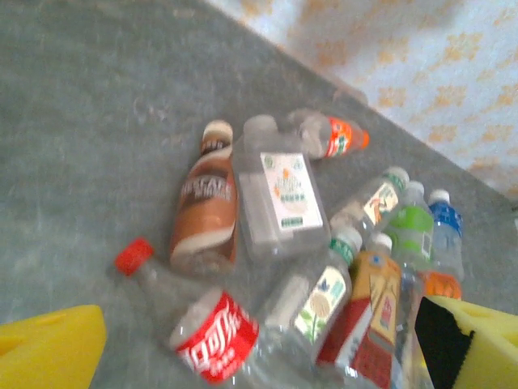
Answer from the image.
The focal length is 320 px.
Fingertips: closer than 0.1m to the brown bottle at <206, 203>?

no

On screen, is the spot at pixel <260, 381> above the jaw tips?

no

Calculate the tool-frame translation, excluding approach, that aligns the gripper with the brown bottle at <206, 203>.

left: 0.047m; down: 0.057m

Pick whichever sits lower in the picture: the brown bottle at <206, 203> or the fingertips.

the fingertips

